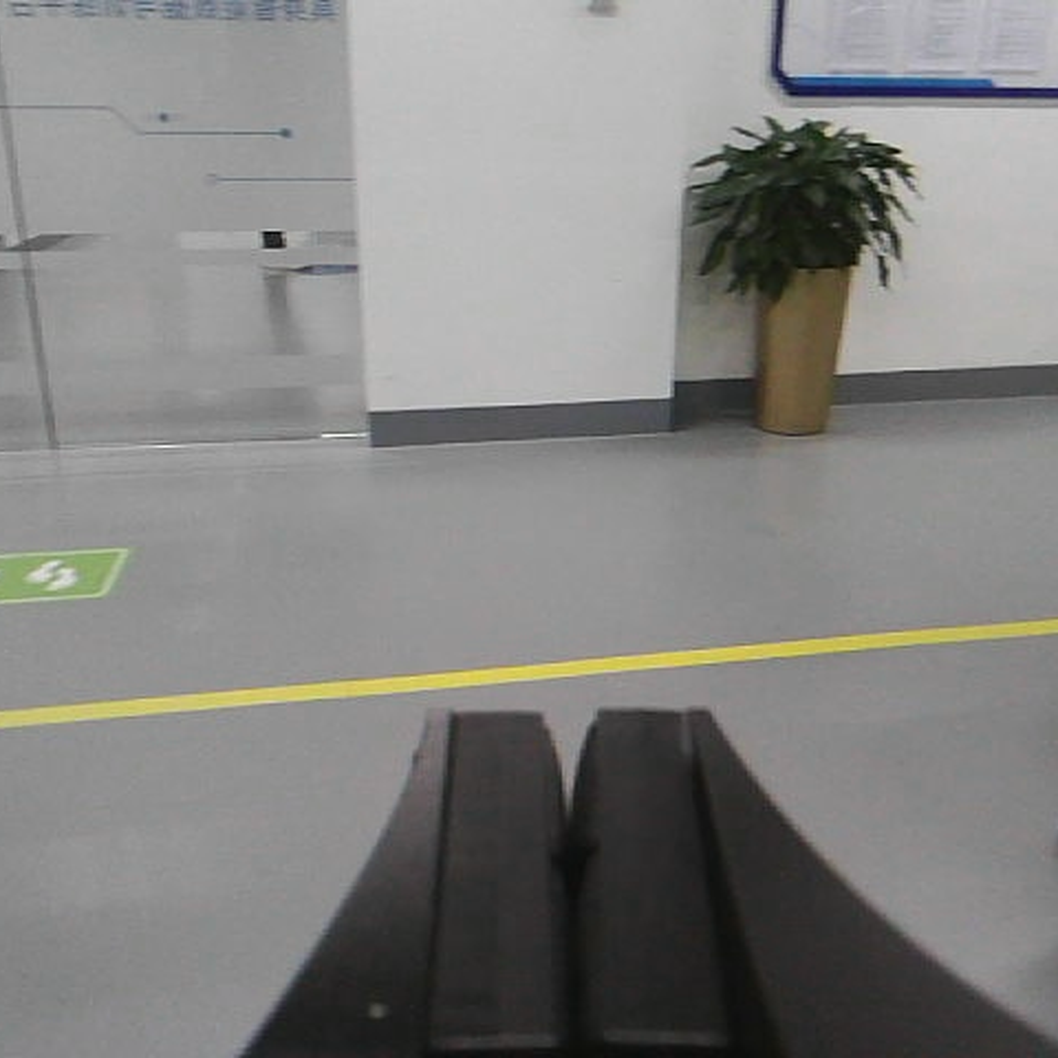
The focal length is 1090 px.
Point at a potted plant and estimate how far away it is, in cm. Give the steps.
Pixel: (805, 199)
Edges: (756, 394), (818, 119)
Size in the image = sqrt((818 - 756)**2 + (394 - 119)**2) = 282 px
Real size ~ 85.9 cm
Depth = focal length * real size / size in the image = 1090 * 85.9 / 282 = 332.0 cm
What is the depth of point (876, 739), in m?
1.837
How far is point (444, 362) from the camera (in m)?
3.267
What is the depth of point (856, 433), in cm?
349.5
